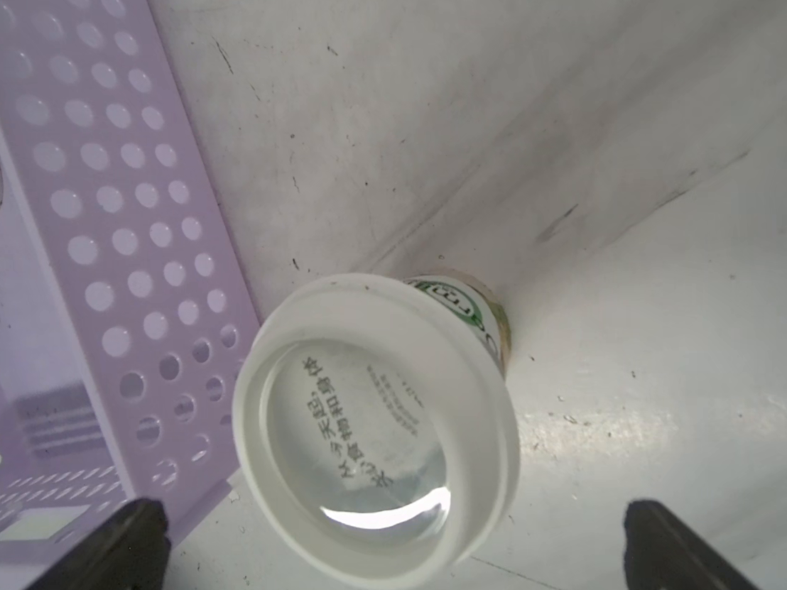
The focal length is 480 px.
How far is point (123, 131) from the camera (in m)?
0.176
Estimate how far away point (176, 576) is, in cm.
28.3
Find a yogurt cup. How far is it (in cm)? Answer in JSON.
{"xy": [374, 429], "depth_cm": 11.6}
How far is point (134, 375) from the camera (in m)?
0.156
